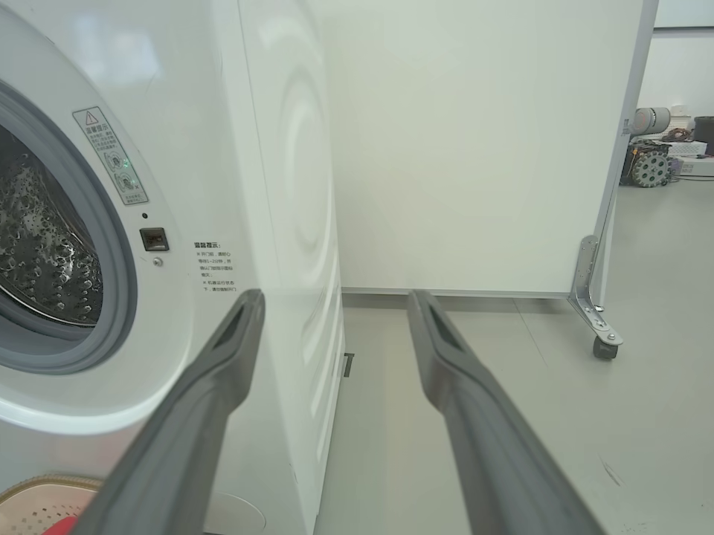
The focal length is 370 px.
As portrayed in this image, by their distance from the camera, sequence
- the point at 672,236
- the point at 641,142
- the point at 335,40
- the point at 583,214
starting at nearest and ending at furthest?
the point at 335,40, the point at 583,214, the point at 672,236, the point at 641,142

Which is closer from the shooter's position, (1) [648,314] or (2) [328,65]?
(2) [328,65]

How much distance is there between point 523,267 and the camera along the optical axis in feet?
3.264

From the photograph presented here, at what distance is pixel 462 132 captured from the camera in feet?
2.866

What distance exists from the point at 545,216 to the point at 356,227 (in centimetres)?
46.3

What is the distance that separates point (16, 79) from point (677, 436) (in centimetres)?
106.4

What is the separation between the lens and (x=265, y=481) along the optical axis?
1.397ft

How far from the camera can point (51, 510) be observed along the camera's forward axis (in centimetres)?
44.4

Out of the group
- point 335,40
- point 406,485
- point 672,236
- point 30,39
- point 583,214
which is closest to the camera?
point 30,39

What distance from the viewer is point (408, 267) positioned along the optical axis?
1.020m

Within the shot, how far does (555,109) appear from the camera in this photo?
2.762 feet

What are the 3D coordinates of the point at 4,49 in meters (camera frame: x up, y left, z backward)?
(0.173, 0.276, -0.256)

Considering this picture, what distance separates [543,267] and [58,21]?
3.394ft

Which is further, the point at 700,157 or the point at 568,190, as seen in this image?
the point at 700,157

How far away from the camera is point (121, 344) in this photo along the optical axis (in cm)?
37.0

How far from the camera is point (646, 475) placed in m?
0.613

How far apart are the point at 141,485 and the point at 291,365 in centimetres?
36.5

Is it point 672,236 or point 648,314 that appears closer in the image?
point 648,314

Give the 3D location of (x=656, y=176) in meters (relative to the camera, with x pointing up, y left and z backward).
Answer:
(0.570, -1.870, -2.456)

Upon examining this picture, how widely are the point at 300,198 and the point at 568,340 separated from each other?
83.2 cm

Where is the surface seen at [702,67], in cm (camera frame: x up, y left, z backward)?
(138.9, -239.1, -270.9)

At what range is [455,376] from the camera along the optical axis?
0.083 metres

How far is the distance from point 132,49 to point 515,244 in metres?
0.919
